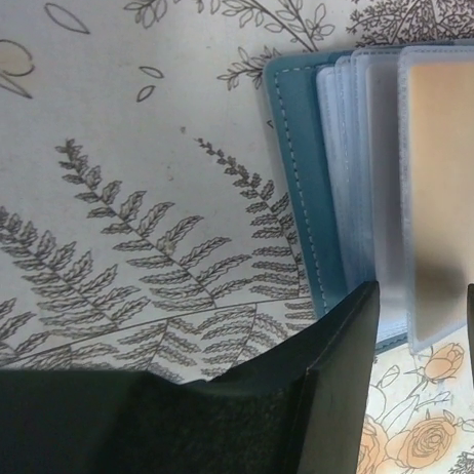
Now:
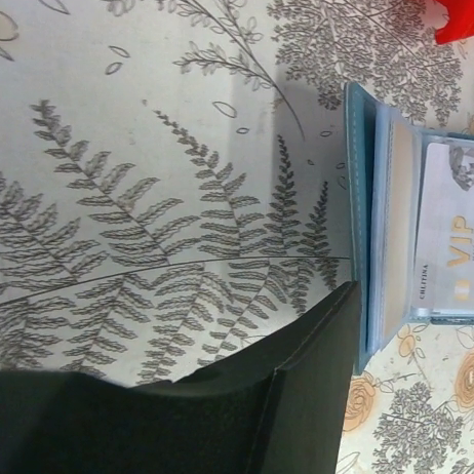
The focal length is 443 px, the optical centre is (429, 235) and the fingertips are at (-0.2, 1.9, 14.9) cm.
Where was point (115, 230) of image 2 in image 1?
[155, 274]
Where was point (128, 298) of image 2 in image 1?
[173, 342]
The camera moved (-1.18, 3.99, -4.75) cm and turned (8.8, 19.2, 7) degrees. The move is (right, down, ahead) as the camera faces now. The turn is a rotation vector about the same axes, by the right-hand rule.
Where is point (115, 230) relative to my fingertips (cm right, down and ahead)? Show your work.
In image 1: (155, 274)
Lens distortion: small
Without the rotation = (155, 274) rotated by (-8.8, -19.2, -7) degrees = (-120, 430)
Disparity in x = -120 - 115 = -235 px
Pixels from centre = -120 - 429 = -549 px
Depth = (focal length * move right - pixels from centre * move ahead) / disparity = (443 * (-1.18) - (-549) * (-4.75)) / (-235) = (-522.74 - 2607.75) / (-235) = -3130.49 / (-235) = 13.3 cm
Right of the camera ≈ -9.6 cm
Down from the camera ≈ -0.2 cm
From the fingertips = (right, down, depth) - fingertips = (-9.6, -0.2, 13.3) - (-0.2, 1.9, 14.9) = (-9.4, -2.1, -1.6) cm
Would closing now pinch that exact spot? no
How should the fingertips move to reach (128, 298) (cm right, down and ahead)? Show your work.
In image 1: (173, 342)
Lens distortion: small
Without the rotation = (173, 342) rotated by (-8.8, -19.2, -7) degrees = (-87, 524)
Disparity in y = 524 - 298 = 226 px
Pixels from centre = 524 - 235 = 289 px
Depth = (focal length * move down - pixels from centre * move ahead) / disparity = (443 * 3.99 - 289 * (-4.75)) / 226 = (1767.57 - (-1372.75)) / 226 = 3140.32 / 226 = 13.9 cm
Right of the camera ≈ -9.6 cm
Down from the camera ≈ 2.0 cm
From the fingertips = (right, down, depth) - fingertips = (-9.6, 2.0, 13.9) - (-0.2, 1.9, 14.9) = (-9.4, 0.1, -1.0) cm
Would closing now pinch that exact spot? no
